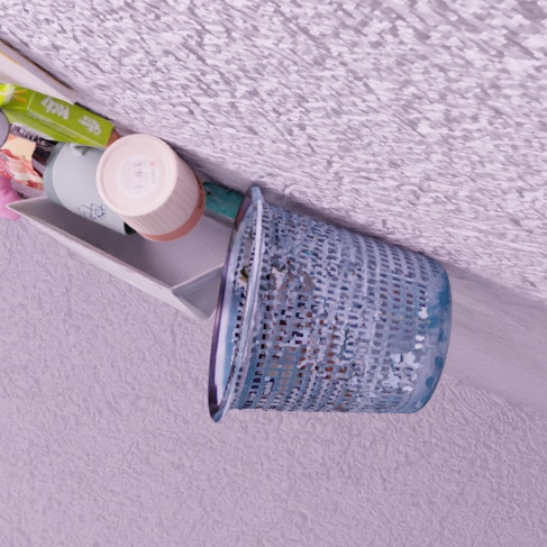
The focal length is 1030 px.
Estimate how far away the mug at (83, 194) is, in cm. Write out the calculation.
Edges: (44, 191), (134, 231)
Physical span ≈ 10.3 cm
Span in the image = √((134 - 44)² + (231 - 191)²) = 98 px
Distance = focal length · physical span / span in the image = 1030 · 10.3 / 98 = 108.3 cm
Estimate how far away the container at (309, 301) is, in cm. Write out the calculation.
Edges: (322, 259), (322, 345)
Physical span ≈ 11.6 cm
Span in the image = 345 - 259 = 86 px
Distance = focal length · physical span / span in the image = 1030 · 11.6 / 86 = 138.9 cm
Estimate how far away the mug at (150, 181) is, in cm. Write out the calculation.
Edges: (107, 147), (191, 230)
Physical span ≈ 11.3 cm
Span in the image = √((191 - 107)² + (230 - 147)²) = 118 px
Distance = focal length · physical span / span in the image = 1030 · 11.3 / 118 = 98.6 cm
